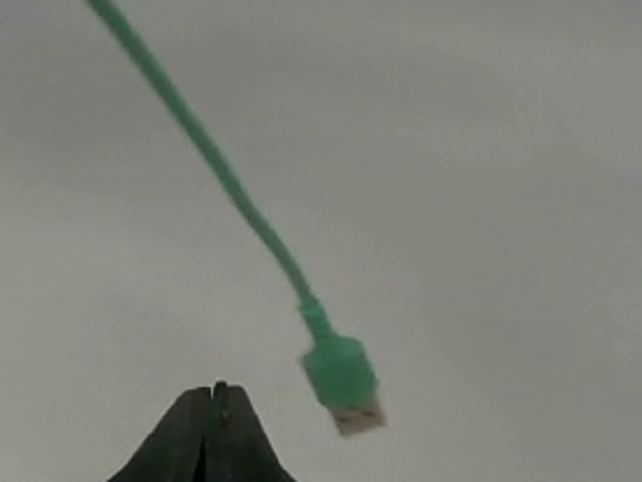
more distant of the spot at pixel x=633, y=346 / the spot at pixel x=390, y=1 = the spot at pixel x=390, y=1
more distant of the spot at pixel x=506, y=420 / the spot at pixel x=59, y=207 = the spot at pixel x=59, y=207
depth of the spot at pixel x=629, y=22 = 43.0 centimetres
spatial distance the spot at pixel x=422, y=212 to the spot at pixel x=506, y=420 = 10.9 centimetres
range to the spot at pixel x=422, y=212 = 41.6 centimetres
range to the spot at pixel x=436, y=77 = 45.9 centimetres
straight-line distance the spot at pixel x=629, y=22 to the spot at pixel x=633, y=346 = 16.4 centimetres
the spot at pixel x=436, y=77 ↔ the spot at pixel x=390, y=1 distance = 7.0 centimetres
